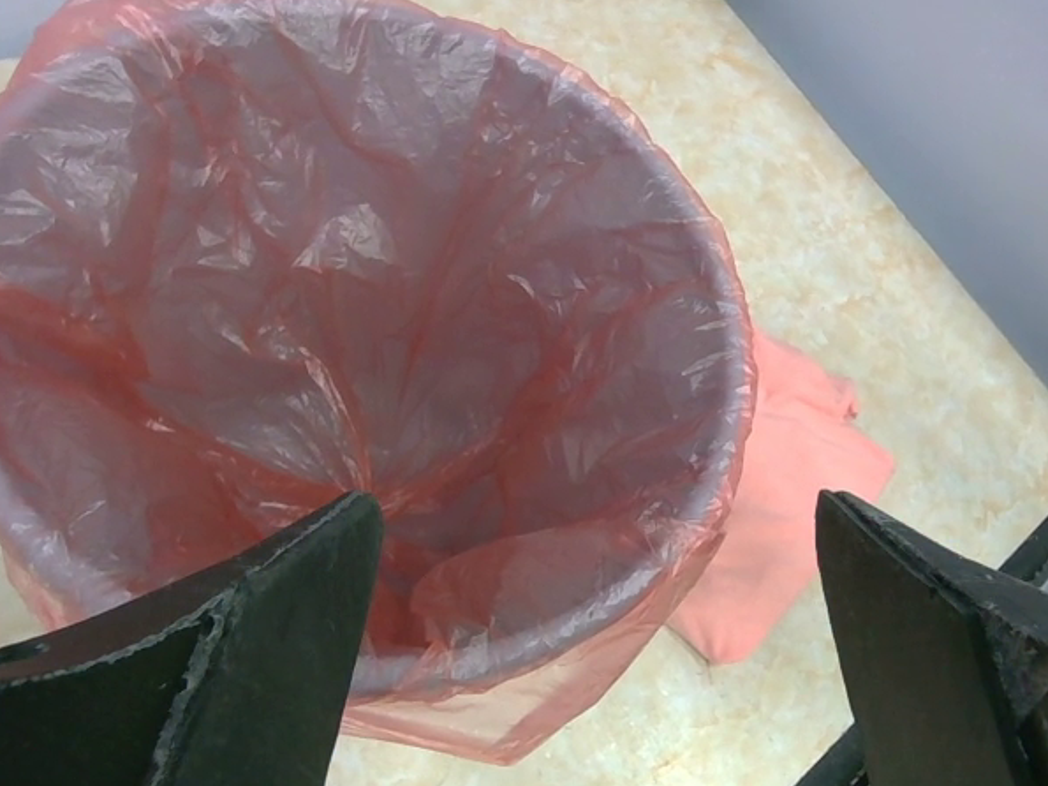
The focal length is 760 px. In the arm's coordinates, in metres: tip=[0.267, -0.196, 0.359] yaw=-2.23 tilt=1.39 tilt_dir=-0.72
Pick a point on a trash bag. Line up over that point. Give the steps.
Trash bag: at (316, 261)
Going straight down, the gripper lands at: (513, 605)
Error right in the picture: about -0.081 m
Error up in the picture: about 0.165 m
Picture right, in the arm's axes = (cos(yaw), sin(yaw)) = (cos(-2.23), sin(-2.23)) = (-0.612, -0.790)
Picture up, in the arm's axes = (-sin(yaw), cos(yaw)) = (0.790, -0.612)
Move = error right * picture right + error up * picture up = -0.081 * (-0.612, -0.790) + 0.165 * (0.790, -0.612) = (0.180, -0.037) m
Goal = tip + move = (0.267, -0.196) + (0.180, -0.037) = (0.447, -0.233) m
Length of the move = sqrt(0.180^2 + (-0.037)^2) = 0.184 m
Lined up before the move (within 0.02 m)? 0.184 >= 0.02, so no
